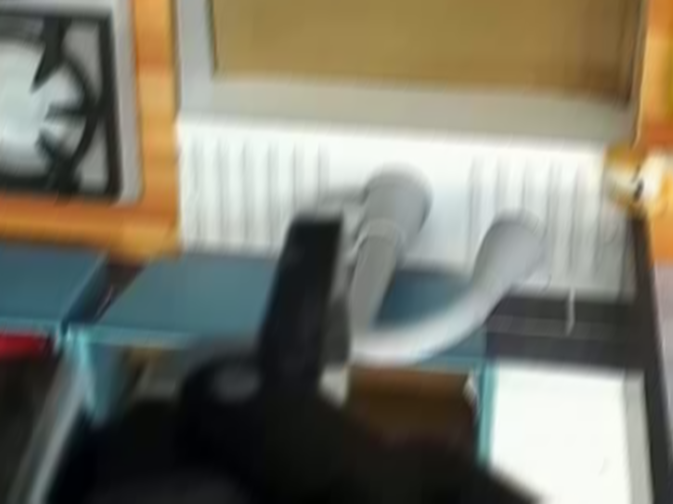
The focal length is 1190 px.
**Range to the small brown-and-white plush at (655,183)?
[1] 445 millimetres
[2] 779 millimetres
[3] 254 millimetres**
[2] 779 millimetres

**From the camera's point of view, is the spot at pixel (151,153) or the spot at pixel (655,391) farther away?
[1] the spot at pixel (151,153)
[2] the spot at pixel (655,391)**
[1] the spot at pixel (151,153)

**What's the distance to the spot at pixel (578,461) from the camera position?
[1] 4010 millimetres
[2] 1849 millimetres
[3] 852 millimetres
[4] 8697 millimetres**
[3] 852 millimetres

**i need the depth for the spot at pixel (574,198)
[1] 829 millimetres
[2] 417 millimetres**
[1] 829 millimetres

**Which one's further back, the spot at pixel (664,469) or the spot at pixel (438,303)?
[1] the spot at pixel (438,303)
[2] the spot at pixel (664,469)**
[1] the spot at pixel (438,303)

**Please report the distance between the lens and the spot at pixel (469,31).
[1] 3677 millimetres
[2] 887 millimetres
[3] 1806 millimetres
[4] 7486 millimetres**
[2] 887 millimetres

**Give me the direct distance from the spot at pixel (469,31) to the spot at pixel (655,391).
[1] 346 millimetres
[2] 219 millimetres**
[1] 346 millimetres

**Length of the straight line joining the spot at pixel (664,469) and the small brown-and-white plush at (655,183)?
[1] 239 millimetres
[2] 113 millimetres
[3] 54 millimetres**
[1] 239 millimetres

